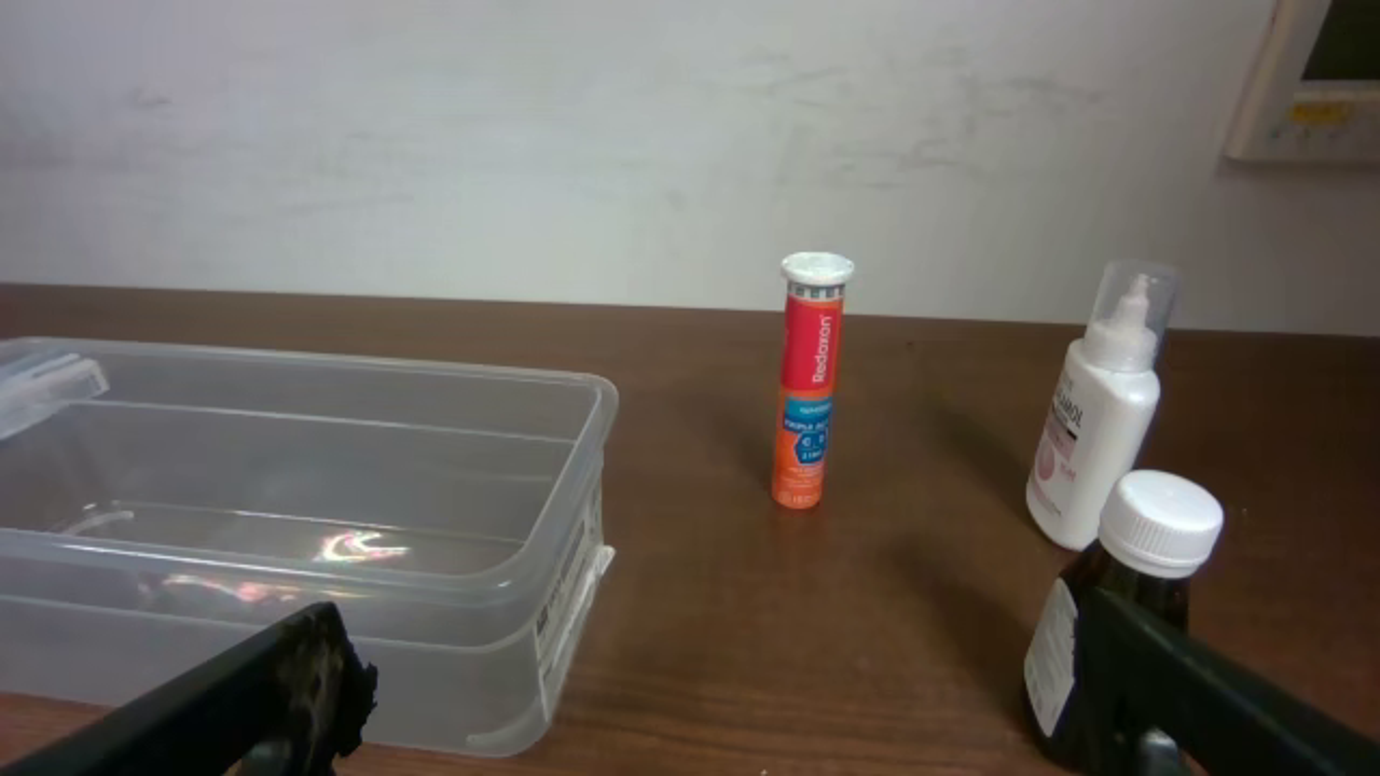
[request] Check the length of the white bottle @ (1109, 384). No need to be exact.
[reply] 14 cm
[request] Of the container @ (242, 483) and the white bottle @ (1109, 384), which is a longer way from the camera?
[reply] The container
